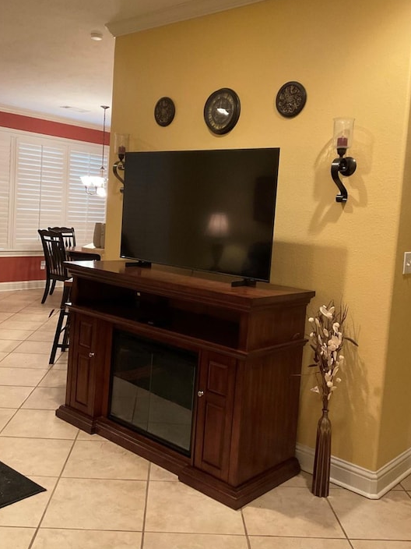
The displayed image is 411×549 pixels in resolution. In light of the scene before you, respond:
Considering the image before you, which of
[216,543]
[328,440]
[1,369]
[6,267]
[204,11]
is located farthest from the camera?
[6,267]

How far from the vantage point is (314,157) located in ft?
9.01

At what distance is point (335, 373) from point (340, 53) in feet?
5.22

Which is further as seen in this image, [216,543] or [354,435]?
[354,435]

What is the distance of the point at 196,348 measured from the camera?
261 cm

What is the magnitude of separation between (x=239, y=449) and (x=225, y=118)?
1.82m

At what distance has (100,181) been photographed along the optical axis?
7.17 m

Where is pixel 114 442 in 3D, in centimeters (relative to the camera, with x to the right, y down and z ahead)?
(-51, 94, 301)

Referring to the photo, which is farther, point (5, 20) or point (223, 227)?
point (5, 20)

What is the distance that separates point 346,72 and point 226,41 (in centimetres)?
81

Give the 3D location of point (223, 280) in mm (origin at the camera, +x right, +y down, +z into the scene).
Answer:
(95, 31, 2893)

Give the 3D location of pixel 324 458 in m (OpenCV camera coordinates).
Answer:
(0.57, 0.88, 2.57)

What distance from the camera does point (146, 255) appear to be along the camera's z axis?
3129mm

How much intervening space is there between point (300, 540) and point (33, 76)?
15.7ft

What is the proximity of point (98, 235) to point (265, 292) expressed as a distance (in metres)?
4.26

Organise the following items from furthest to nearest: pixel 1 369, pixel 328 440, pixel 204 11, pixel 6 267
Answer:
pixel 6 267
pixel 1 369
pixel 204 11
pixel 328 440

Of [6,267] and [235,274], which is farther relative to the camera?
[6,267]

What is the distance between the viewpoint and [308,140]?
2.76 m

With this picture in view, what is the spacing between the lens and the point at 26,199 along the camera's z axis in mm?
7461

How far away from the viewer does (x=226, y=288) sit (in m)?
2.53

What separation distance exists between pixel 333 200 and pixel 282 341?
76cm

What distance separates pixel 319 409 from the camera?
281 cm

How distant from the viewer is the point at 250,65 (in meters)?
2.95
